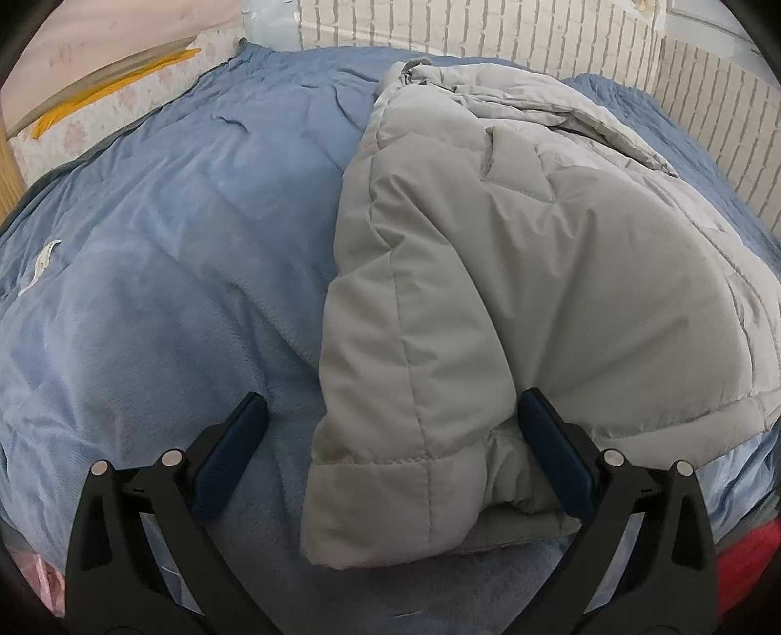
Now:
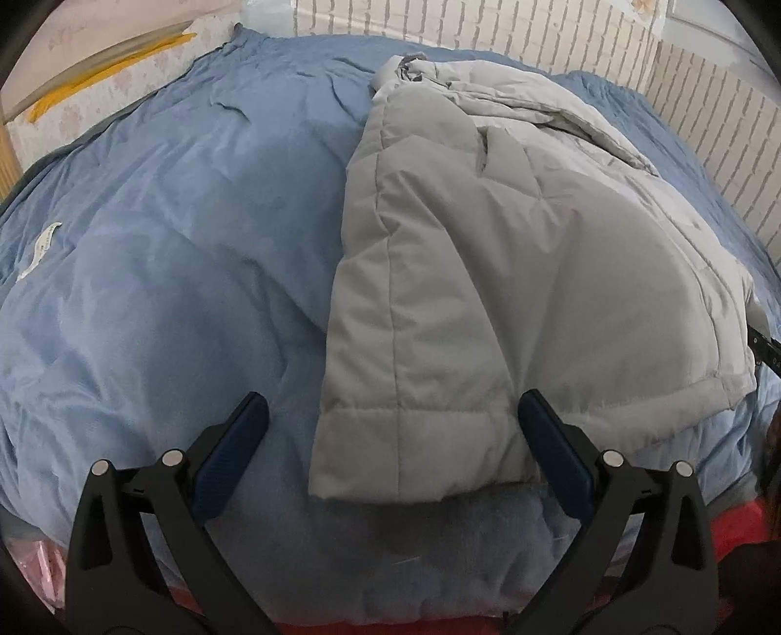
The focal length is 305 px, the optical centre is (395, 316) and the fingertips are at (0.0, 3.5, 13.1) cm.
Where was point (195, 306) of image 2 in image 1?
[175, 333]
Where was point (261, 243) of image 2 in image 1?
[248, 263]
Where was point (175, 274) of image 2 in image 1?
[157, 297]
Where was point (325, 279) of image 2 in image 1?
[316, 299]
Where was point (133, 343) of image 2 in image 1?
[110, 373]
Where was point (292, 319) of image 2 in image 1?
[278, 349]
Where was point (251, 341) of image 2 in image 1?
[236, 371]
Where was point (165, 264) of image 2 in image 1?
[148, 285]
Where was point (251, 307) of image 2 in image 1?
[234, 335]
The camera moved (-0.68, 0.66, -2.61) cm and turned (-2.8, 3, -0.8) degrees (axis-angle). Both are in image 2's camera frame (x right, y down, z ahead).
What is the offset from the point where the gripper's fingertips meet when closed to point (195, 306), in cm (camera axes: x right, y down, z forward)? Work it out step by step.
Match in image 1: (175, 333)
Lens distortion: too large to triangulate
Estimated depth ≈ 16.3 cm
Right of the camera ≈ -12.7 cm
Down from the camera ≈ -0.7 cm
Offset = (right, down, depth) − fingertips = (-12.7, -0.7, 16.3) − (0.0, 3.5, 13.1) = (-12.7, -4.2, 3.2) cm
Between the fingers? no
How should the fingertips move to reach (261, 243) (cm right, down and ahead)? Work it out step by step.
Match in image 1: (248, 263)
Lens distortion: small
Without the rotation = (248, 263) rotated by (2.8, -3, 0.8) degrees = (227, 244)
Parallax in x = 227 − 261 = -34 px
Pixels from centre = 227 − 395 = -168 px
Depth = (focal length × move right − pixels from centre × move ahead) ÷ parallax = (305 × (-0.68) − (-168) × (-2.61)) ÷ (-34) = (-207.4 − 438.48) ÷ (-34) = -645.88 ÷ (-34) = 19.0 cm
Right of the camera ≈ -9.2 cm
Down from the camera ≈ -5.0 cm
Offset = (right, down, depth) − fingertips = (-9.2, -5.0, 19.0) − (0.0, 3.5, 13.1) = (-9.2, -8.5, 5.9) cm
Between the fingers? no
